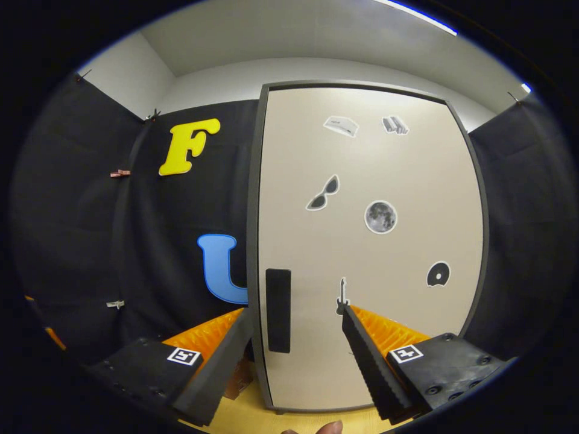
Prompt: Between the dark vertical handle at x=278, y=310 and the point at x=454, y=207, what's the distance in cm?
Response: About 31.2 centimetres.

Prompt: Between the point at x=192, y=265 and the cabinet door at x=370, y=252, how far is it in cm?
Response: About 68.1 centimetres.

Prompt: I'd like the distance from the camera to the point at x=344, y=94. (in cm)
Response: About 27.6 centimetres.

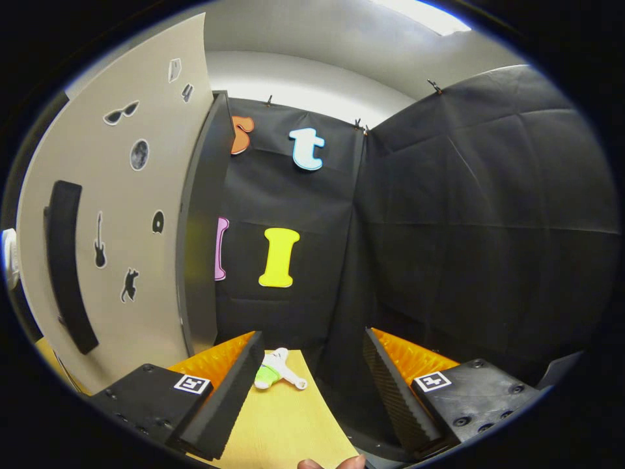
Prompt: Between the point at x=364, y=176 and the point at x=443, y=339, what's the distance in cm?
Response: About 92.2 centimetres.

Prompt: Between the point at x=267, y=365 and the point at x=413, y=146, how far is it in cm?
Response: About 105.9 centimetres.

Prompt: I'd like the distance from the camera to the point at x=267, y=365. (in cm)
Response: About 52.4 centimetres.

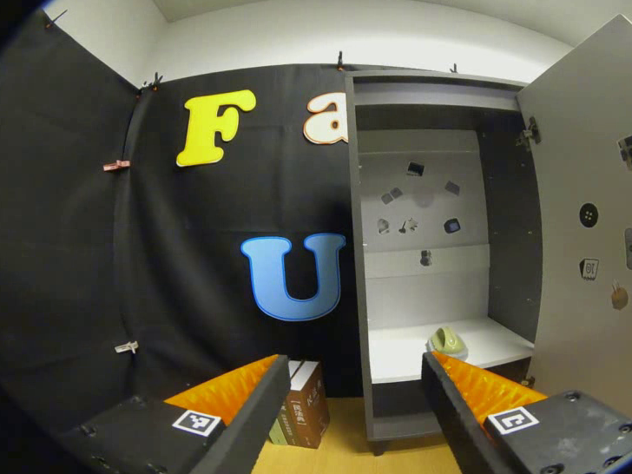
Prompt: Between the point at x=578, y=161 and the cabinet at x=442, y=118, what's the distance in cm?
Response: About 36.5 centimetres.

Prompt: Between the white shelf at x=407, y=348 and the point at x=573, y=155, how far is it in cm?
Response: About 54.9 centimetres.

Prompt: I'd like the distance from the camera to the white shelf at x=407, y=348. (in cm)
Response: About 54.8 centimetres.

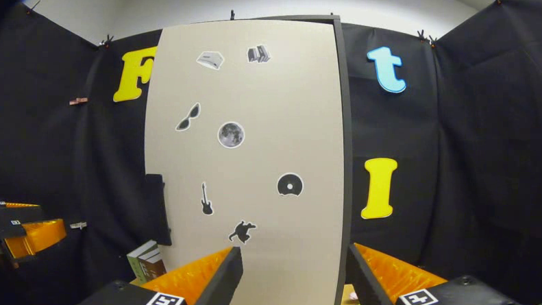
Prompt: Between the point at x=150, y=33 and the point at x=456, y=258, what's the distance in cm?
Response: About 172.7 centimetres.

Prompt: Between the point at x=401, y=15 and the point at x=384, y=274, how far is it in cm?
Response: About 136.2 centimetres.

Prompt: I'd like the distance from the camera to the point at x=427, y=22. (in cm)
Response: About 83.4 centimetres.

